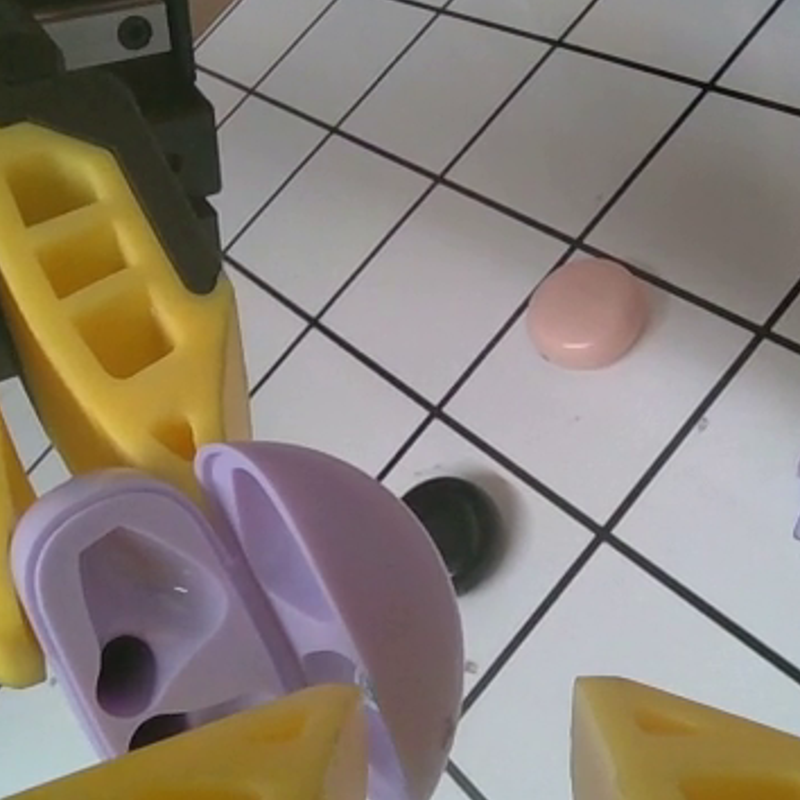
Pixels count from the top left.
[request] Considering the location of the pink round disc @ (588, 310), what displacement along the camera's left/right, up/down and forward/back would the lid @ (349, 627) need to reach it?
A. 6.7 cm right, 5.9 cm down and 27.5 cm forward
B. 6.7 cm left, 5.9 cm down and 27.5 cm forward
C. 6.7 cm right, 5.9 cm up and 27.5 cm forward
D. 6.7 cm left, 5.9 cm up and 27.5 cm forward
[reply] C. 6.7 cm right, 5.9 cm up and 27.5 cm forward
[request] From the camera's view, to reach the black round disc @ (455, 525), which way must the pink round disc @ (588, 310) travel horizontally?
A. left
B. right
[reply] A. left
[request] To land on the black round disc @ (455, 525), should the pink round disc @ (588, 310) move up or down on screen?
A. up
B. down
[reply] B. down
